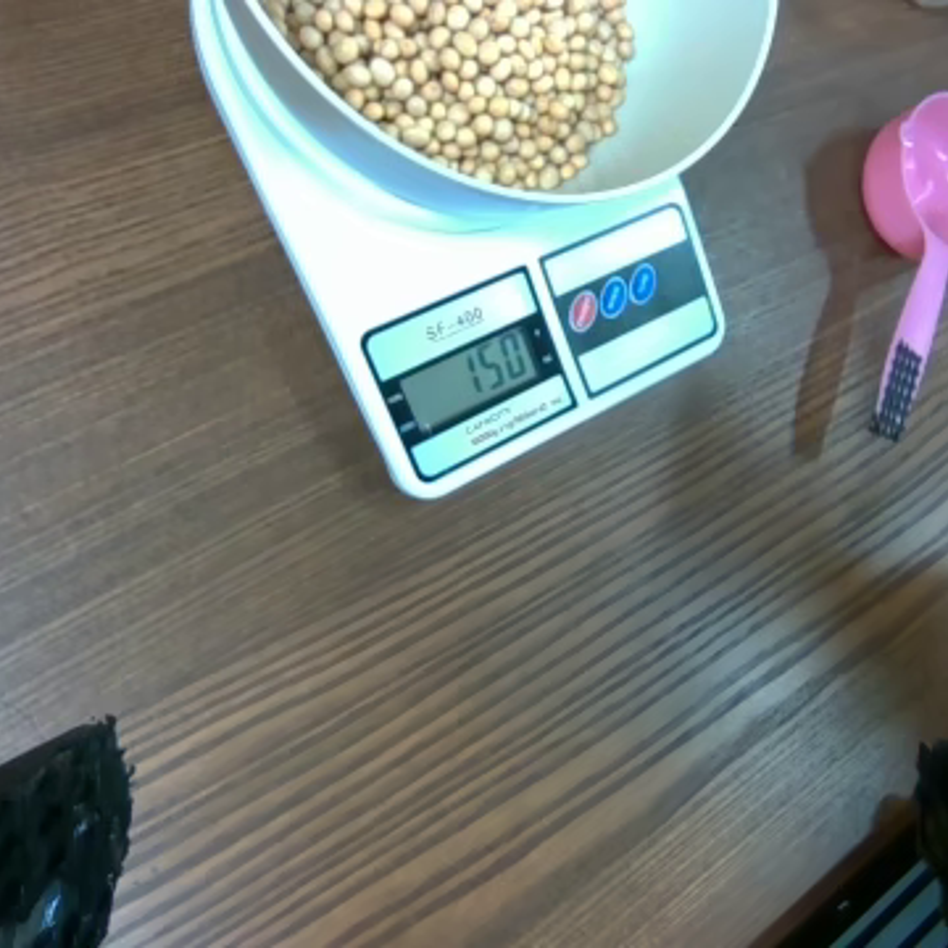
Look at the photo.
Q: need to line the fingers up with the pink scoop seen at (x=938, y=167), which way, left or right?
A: right
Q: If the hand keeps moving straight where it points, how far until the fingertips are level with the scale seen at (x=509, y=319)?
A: 22.6 centimeters
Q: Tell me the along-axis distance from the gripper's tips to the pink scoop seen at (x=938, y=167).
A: 36.2 centimeters
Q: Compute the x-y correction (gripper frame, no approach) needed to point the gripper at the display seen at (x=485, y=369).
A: left: 2.1 centimeters / down: 2.7 centimeters
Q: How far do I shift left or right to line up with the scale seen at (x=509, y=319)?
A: left: 1.3 centimeters
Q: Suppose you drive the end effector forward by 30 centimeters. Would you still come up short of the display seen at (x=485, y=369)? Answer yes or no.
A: no
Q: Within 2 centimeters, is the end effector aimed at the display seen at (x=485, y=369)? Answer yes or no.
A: no
